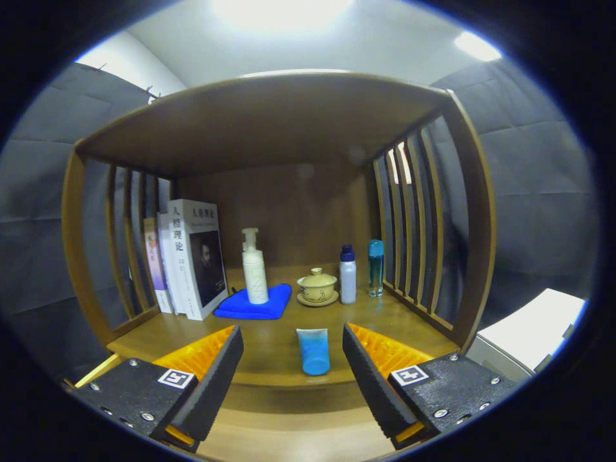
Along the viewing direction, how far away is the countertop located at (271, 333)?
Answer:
Around 11.8 in
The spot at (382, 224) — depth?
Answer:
Around 18.7 in
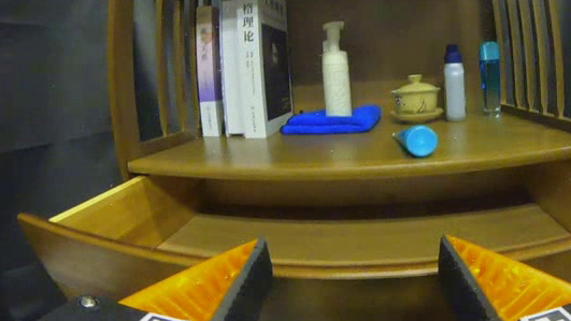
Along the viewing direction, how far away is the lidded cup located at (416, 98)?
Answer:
Around 19.9 in
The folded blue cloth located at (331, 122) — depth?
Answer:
Around 20.4 in
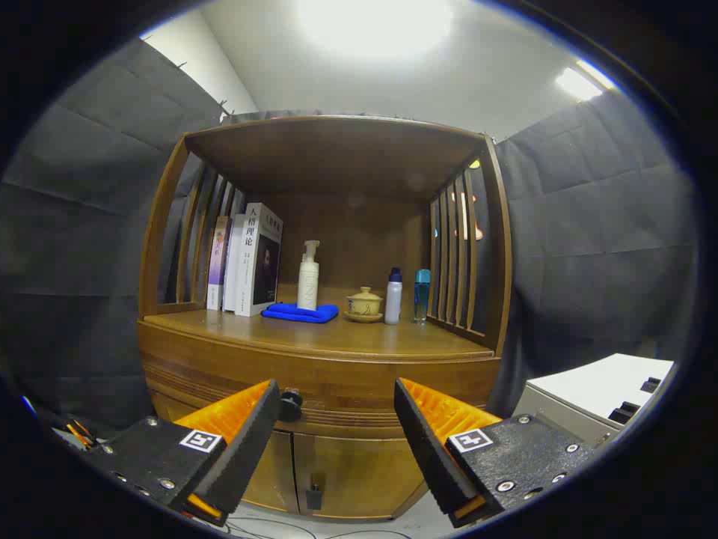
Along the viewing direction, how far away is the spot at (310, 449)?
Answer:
Around 9.4 in
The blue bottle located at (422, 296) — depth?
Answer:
Around 21.6 in
